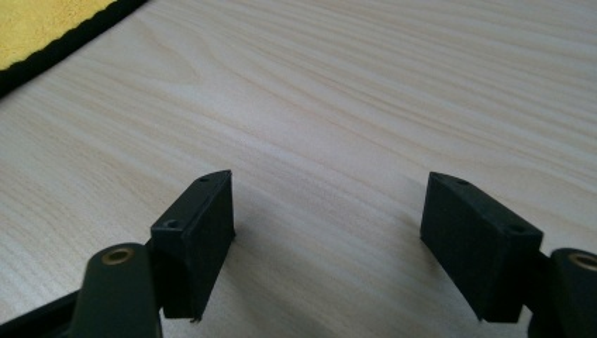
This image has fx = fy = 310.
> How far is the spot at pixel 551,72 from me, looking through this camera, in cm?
14.6 centimetres
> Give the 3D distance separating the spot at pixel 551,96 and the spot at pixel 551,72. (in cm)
1.7 centimetres
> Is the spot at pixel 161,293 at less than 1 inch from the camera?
no
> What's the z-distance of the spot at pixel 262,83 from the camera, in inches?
5.6 inches
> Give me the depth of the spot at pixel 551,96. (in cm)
13.8 centimetres
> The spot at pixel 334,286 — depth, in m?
0.097 metres
